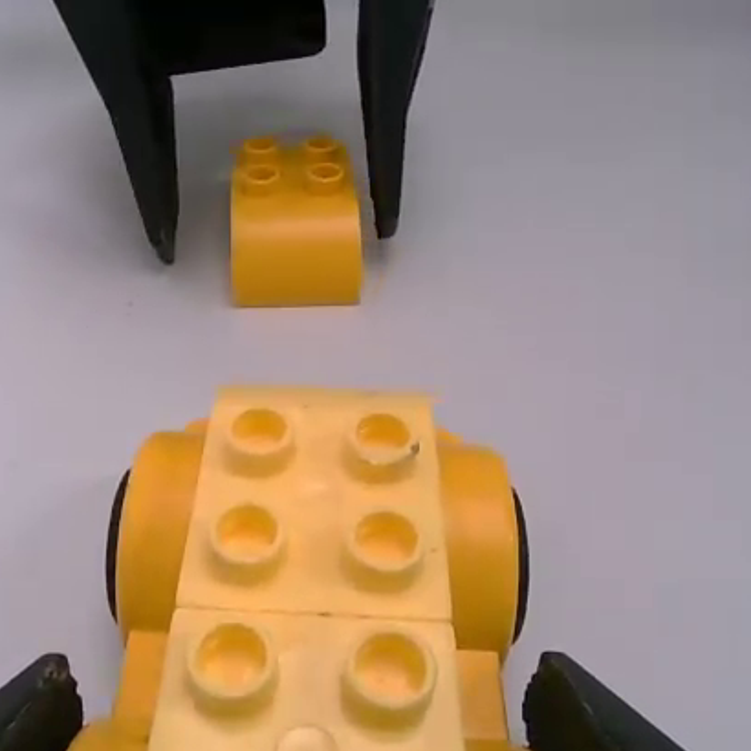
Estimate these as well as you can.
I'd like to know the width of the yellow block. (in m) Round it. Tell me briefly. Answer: Around 0.03 m across.
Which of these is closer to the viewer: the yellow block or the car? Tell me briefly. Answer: Closer: the car
